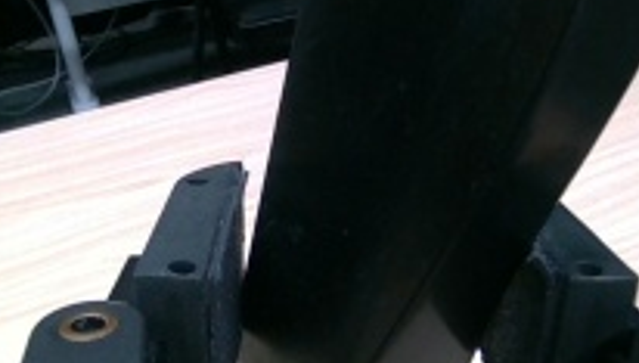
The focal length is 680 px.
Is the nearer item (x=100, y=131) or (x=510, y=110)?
(x=510, y=110)

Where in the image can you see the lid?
(429, 85)

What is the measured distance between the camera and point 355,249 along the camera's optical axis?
3.01 inches

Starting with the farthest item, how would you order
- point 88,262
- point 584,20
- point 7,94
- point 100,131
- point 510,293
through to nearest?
point 7,94, point 100,131, point 88,262, point 510,293, point 584,20

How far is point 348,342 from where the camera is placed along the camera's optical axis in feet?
0.262

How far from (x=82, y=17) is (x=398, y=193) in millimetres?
1956

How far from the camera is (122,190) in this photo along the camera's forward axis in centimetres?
42.4

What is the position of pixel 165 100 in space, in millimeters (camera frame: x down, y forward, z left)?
(-61, 517, 117)

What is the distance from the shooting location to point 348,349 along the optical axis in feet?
0.263

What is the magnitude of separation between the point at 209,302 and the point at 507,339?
1.59 inches

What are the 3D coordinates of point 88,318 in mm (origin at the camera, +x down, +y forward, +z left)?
(15, 74, 26)

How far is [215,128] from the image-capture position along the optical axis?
48.2 cm

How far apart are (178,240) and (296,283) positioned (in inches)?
0.62

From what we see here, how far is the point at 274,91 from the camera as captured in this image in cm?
52.0

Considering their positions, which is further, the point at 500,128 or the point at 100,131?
the point at 100,131

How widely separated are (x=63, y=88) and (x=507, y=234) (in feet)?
6.300

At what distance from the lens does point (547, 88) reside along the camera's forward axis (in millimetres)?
66

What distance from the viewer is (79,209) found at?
0.412 metres
